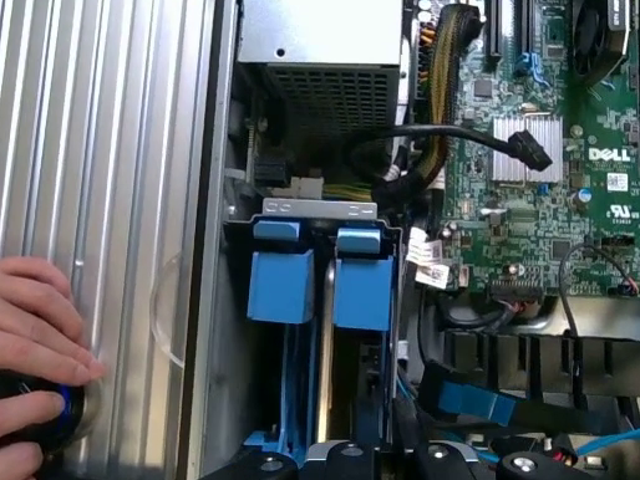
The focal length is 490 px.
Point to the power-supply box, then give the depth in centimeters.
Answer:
[318, 26], 18.5 centimeters

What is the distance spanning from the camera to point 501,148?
24.0 centimetres

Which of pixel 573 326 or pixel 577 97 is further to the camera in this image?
pixel 577 97

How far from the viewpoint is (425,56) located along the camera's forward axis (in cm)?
29.8

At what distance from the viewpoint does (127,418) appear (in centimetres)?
35.5

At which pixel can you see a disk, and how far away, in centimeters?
[325,350], 19.0 centimeters

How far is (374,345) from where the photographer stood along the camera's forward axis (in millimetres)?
185

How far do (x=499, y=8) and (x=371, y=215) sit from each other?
8.69 inches

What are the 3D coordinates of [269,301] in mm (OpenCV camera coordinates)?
(-19, 23, 187)

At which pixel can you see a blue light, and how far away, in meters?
[64, 403], 0.325 meters

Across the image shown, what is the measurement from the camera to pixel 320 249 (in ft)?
0.647

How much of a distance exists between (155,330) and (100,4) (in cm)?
25.8

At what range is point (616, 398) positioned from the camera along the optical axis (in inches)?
8.88

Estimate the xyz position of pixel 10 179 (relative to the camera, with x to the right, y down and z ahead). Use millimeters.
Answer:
(-236, -46, 384)

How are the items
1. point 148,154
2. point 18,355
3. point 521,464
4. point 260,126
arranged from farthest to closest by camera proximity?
point 148,154 → point 18,355 → point 260,126 → point 521,464

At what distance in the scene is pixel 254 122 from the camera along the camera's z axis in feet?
0.683

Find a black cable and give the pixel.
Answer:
(473, 137)

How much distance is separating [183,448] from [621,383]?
0.649ft

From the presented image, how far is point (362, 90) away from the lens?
8.03 inches

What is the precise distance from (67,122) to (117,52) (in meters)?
0.066
